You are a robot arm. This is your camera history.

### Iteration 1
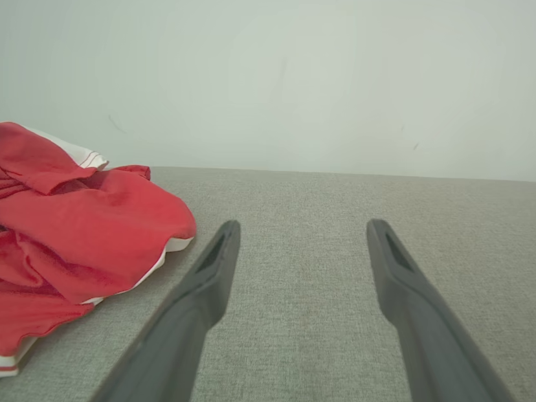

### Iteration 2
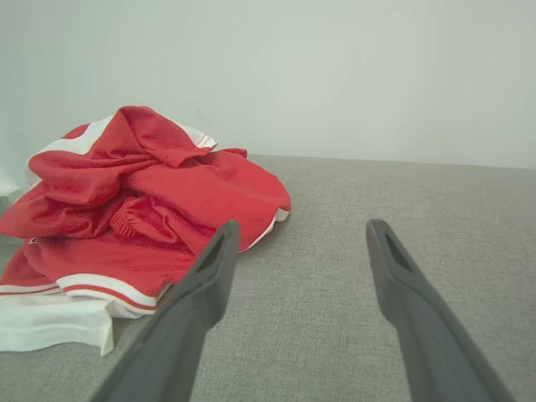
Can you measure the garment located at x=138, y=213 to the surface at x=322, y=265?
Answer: Close to 16 centimeters.
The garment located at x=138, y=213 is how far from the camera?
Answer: I'd say 28 centimeters.
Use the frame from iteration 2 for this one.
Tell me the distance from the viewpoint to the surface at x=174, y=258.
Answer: About 26 centimeters.
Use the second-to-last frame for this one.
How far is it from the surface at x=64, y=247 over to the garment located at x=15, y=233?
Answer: Estimated: 5 centimeters.
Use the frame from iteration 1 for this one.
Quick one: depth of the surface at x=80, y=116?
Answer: Looks like 64 centimeters.
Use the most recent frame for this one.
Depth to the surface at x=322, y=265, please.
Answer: About 27 centimeters.
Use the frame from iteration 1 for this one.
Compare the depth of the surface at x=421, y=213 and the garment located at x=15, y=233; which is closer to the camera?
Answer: The garment located at x=15, y=233.
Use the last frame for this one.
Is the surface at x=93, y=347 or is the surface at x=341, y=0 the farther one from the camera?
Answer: The surface at x=341, y=0 sits farther back.
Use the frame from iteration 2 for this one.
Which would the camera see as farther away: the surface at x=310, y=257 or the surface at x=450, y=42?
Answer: The surface at x=450, y=42, by depth.
